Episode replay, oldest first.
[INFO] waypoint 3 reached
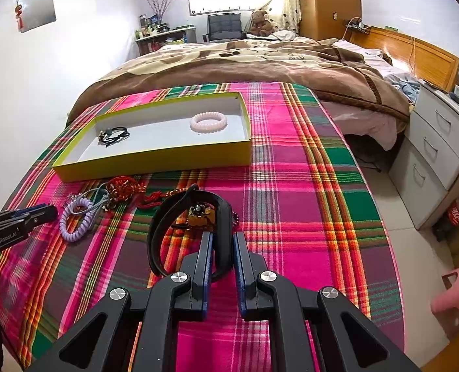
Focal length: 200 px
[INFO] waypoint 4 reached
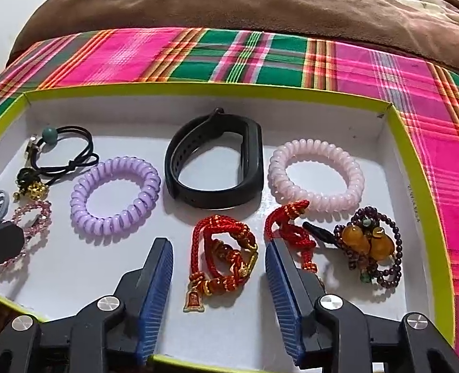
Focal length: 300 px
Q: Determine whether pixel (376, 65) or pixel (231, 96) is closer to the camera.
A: Going with pixel (231, 96).
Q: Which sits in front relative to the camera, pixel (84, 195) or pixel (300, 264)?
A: That would be pixel (300, 264).
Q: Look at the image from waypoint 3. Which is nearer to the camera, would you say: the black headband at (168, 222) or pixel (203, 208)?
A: The black headband at (168, 222) is nearer.
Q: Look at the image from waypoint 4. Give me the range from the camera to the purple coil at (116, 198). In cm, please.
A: Depth: 16.1 cm.
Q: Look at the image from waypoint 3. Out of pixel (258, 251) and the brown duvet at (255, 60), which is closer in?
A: It's pixel (258, 251).
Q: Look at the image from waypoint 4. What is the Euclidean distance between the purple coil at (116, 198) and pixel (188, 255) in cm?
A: I'd say 5.7 cm.
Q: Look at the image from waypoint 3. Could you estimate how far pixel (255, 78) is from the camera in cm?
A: Its depth is about 68.8 cm.
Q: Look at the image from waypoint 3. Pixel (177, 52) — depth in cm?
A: About 114.1 cm.
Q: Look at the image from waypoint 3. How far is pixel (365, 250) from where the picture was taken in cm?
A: 13.8 cm from the camera.
